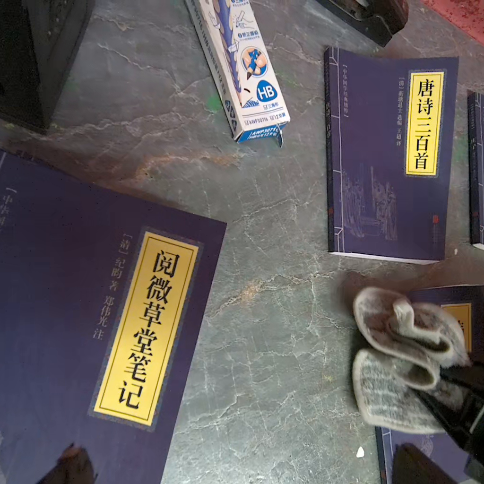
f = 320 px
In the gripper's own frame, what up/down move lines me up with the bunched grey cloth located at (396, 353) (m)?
0.082 m down
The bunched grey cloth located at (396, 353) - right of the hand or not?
yes
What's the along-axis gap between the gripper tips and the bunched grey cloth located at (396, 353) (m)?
about 0.150 m
